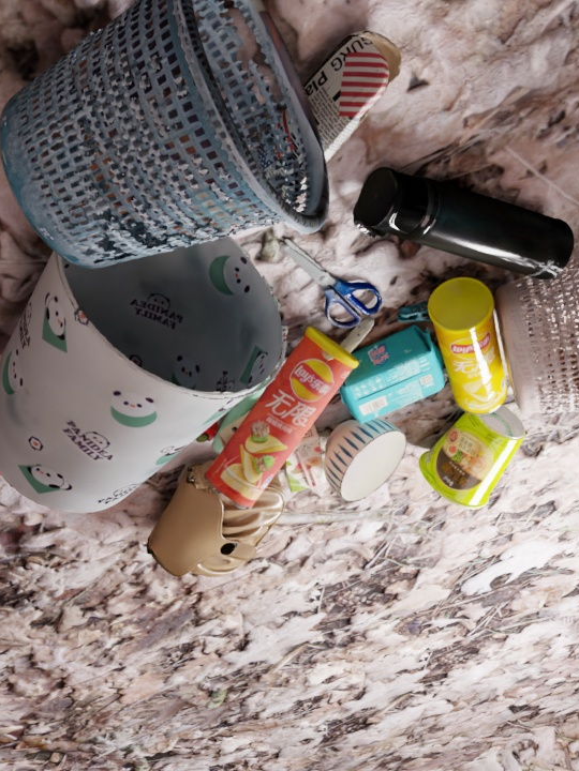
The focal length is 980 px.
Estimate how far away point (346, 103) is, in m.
0.813
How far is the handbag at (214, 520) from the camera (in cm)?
131.3
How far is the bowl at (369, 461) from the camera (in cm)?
128.2
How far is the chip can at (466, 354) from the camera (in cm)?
116.8
